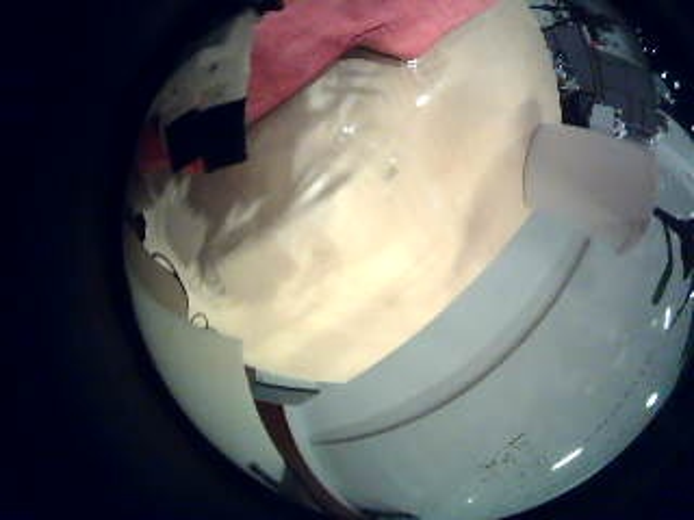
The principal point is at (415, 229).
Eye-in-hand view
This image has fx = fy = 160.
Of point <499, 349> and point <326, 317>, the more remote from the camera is point <499, 349>.
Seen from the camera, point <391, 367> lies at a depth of 647 millimetres.
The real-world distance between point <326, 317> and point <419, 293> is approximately 129 millimetres.
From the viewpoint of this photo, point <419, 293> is 226 millimetres away.
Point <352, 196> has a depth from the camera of 122 millimetres.
